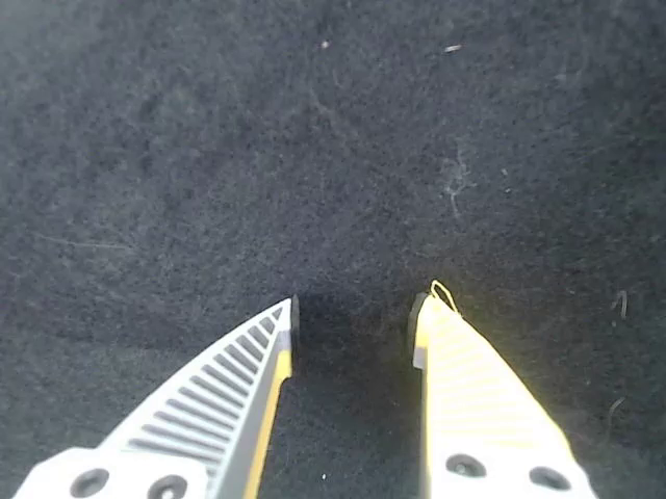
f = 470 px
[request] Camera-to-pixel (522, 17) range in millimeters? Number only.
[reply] 97
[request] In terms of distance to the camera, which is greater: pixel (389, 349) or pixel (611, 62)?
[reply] pixel (389, 349)
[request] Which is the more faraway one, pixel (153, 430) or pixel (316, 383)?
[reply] pixel (316, 383)
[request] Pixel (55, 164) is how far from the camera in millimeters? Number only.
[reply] 112
